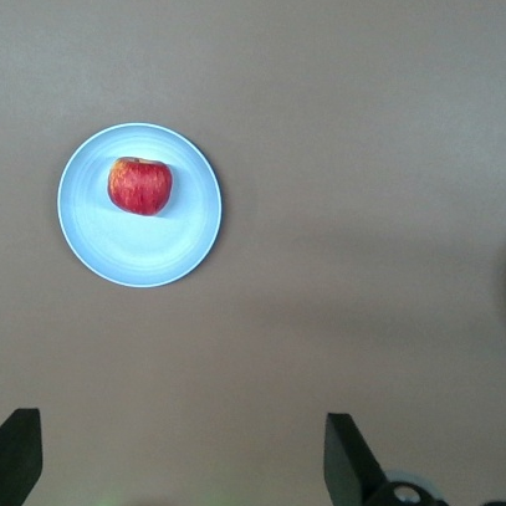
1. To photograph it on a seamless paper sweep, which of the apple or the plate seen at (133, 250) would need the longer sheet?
the plate
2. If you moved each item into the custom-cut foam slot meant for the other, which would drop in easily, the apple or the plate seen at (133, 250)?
the apple
